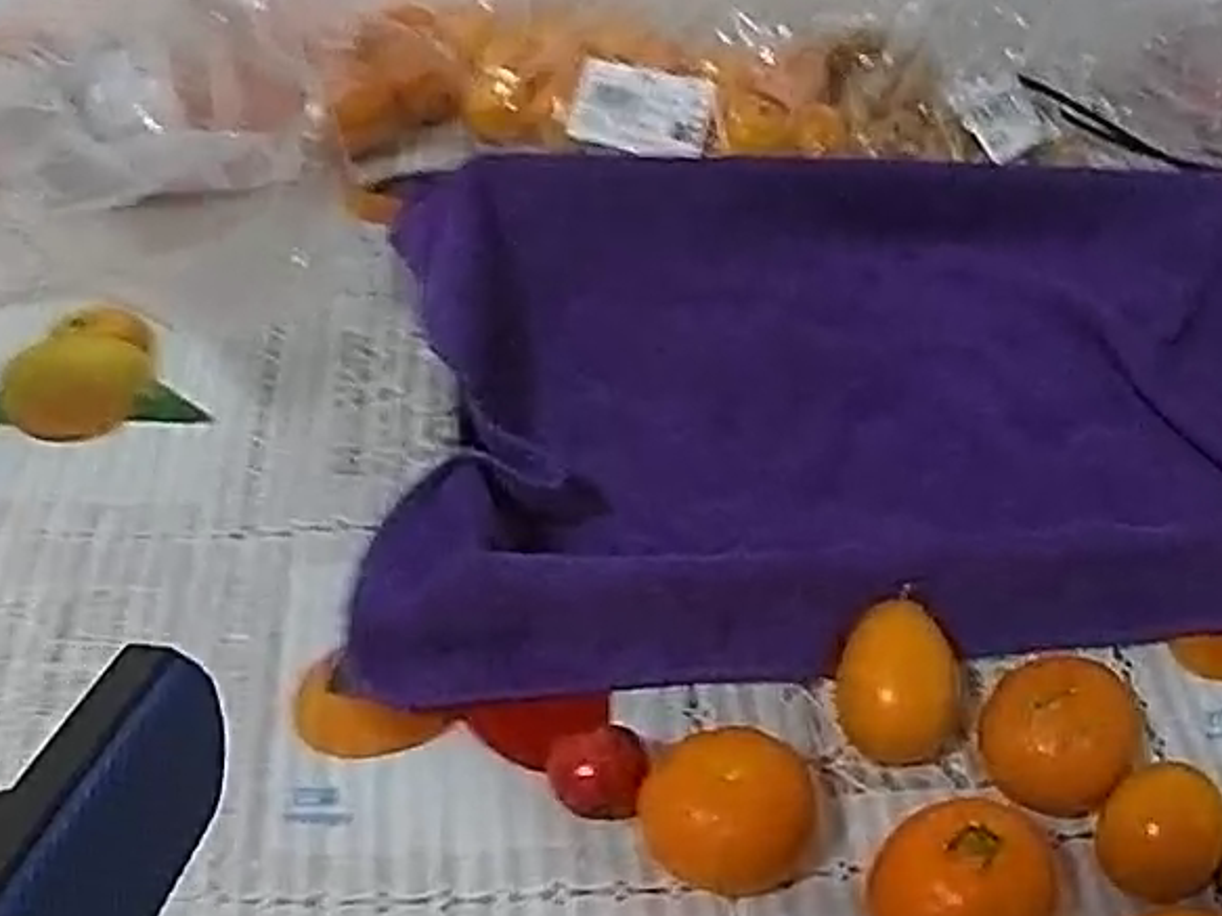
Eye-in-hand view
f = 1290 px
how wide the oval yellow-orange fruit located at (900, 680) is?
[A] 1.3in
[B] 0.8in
[A] 1.3in

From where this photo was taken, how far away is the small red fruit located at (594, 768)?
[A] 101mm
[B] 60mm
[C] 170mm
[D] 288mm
[D] 288mm

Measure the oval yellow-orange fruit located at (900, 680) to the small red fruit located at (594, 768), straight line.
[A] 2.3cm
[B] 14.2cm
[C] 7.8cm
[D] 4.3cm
[C] 7.8cm

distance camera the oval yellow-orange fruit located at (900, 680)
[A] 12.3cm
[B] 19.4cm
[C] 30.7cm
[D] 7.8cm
[C] 30.7cm

